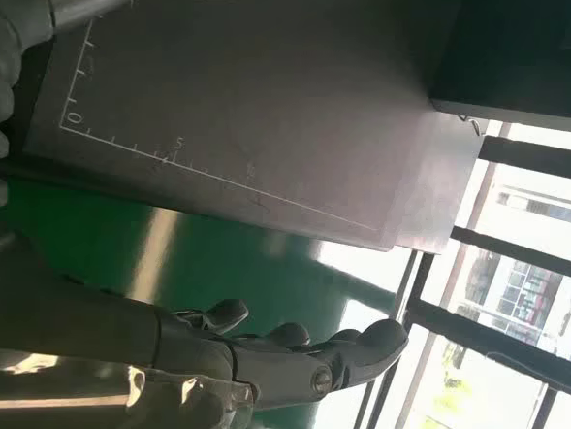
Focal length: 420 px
**What distance is there between pixel <522, 75> and pixel <435, 91>? [cm] Number only.**
7.3

**Is pixel <51, 51> at a shallower depth than pixel <518, 26>? Write 1 for yes and 0 for no.**
1

**Pixel <51, 51> to pixel <518, 26>, how far? [cm] Number only.**
37.3

**Is pixel <563, 104> less than 20 centimeters from the camera? Write 1 for yes and 0 for no.**
0

**From the viewpoint of this shot, is pixel <435, 91> under 20 centimeters away? Write 1 for yes and 0 for no.**
0

